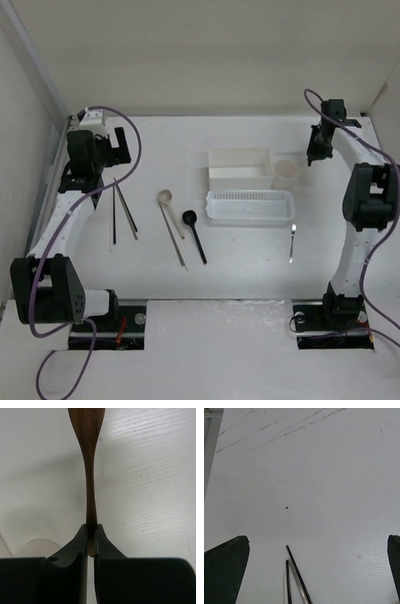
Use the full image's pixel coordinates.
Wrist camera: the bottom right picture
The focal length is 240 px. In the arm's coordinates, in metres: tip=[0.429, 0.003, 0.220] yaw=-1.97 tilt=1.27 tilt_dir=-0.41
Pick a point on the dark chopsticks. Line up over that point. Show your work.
Dark chopsticks: at (306, 601)
Spot straight below the gripper: (314, 578)
Error right in the picture ≈ -0.011 m
Error up in the picture ≈ -0.032 m
Picture right, in the arm's axes = (cos(yaw), sin(yaw)) = (cos(-1.97), sin(-1.97)) = (-0.389, -0.921)
Picture up, in the arm's axes = (-sin(yaw), cos(yaw)) = (0.921, -0.389)
Move = error right × picture right + error up × picture up = -0.011 × (-0.389, -0.921) + (-0.032) × (0.921, -0.389) = (-0.025, 0.023) m
Goal = tip + move = (0.429, 0.003) + (-0.025, 0.023) = (0.404, 0.026) m
Distance to move = √((-0.025)² + 0.023²) = 0.034 m
Lined up to begin with (within 0.02 m)? 0.034 ≥ 0.02, so no
